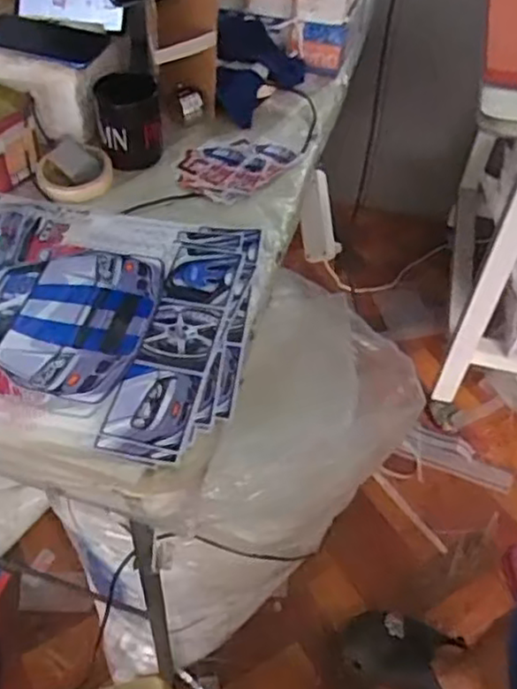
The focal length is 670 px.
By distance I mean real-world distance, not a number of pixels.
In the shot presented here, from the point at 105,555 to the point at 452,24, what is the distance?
1414 mm

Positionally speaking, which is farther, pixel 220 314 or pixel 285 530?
pixel 285 530

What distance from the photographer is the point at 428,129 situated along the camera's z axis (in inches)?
71.40

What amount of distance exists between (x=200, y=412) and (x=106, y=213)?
1.032 feet

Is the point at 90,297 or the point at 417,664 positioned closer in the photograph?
the point at 90,297

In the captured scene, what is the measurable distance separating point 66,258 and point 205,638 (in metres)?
0.73

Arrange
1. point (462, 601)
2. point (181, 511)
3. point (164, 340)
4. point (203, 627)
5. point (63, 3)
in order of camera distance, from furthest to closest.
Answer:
point (462, 601) → point (203, 627) → point (63, 3) → point (164, 340) → point (181, 511)

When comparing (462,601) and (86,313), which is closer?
(86,313)

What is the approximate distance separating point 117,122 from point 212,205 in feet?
0.51

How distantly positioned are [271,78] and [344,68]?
5.09 inches

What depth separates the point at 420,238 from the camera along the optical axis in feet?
6.76

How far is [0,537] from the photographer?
1.28m

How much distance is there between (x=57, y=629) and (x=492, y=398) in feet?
3.38

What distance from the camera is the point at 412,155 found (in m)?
1.84

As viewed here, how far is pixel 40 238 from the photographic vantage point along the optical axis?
76.1cm

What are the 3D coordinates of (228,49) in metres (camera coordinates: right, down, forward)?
(-0.043, -0.422, 0.938)

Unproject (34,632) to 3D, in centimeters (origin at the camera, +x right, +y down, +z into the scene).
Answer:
(-40.9, 52.4, 122.7)

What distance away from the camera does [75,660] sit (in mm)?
1178

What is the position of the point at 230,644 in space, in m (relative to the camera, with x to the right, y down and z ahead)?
(-0.053, 0.522, 1.210)

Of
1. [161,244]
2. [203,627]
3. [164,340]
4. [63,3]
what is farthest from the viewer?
[203,627]

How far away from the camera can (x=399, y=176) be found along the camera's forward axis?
1.86 meters

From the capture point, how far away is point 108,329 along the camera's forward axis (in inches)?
26.57

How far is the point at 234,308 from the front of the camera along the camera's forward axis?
27.54 inches
